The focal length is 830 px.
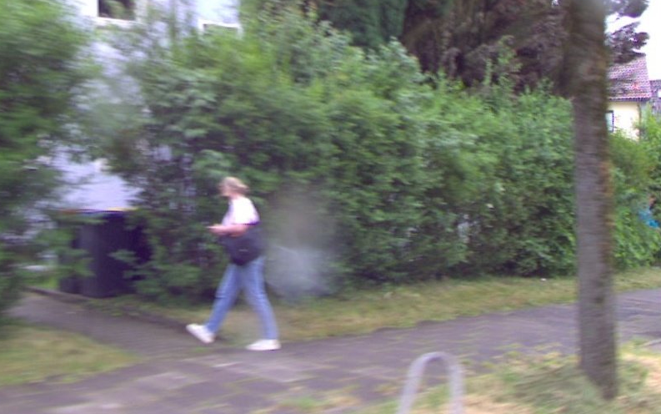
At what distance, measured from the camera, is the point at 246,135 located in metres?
9.09

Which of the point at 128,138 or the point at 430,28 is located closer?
the point at 128,138

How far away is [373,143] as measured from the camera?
10387 millimetres

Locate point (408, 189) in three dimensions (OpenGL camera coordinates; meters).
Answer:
(0.97, 0.22, -11.22)

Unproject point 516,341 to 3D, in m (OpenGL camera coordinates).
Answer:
(1.78, -1.27, -8.57)

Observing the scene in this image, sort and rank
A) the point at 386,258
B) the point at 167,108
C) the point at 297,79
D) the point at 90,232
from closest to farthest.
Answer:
the point at 167,108, the point at 90,232, the point at 297,79, the point at 386,258

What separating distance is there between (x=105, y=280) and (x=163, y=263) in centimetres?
105

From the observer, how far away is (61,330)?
7403 mm

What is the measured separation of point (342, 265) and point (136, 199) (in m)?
2.64

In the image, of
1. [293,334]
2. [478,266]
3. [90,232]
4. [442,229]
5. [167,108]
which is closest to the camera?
[293,334]

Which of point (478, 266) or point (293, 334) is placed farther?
point (478, 266)

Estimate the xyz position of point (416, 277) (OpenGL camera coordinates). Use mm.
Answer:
(1216, -995, -12607)

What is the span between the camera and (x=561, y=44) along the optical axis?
18372 mm

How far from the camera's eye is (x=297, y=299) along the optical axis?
1034 centimetres

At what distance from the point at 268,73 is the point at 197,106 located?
1.61 m

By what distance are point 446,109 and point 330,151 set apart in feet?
12.1

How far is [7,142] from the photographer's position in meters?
6.43

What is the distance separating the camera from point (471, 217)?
13457mm

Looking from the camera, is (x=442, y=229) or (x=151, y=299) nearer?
(x=151, y=299)

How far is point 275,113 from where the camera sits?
9.04 m

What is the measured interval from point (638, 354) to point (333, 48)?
487 centimetres

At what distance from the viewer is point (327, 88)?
9.97 metres

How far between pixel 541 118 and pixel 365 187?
43589mm
